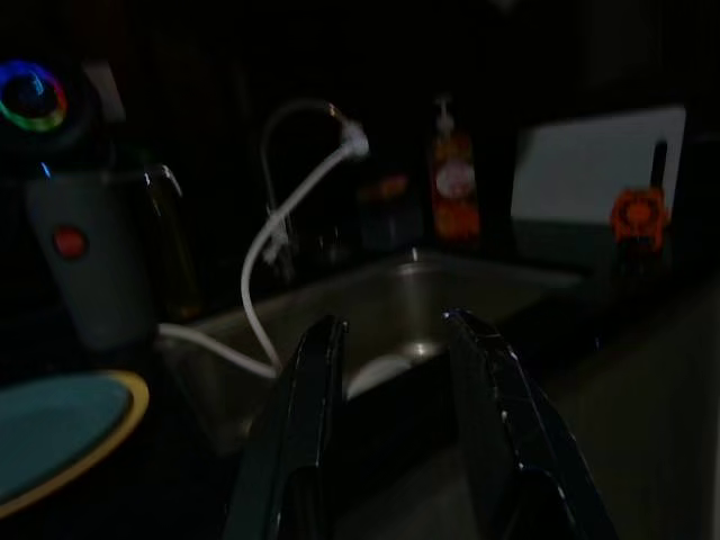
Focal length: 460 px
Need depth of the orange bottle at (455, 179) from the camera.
87.1 centimeters.
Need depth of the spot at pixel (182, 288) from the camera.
71.0 centimeters.
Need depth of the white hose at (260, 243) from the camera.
65.6 centimeters.
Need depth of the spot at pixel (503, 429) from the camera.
7.2 centimeters.
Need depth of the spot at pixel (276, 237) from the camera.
79.1 centimeters.
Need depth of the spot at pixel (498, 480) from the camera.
7.2 centimeters.
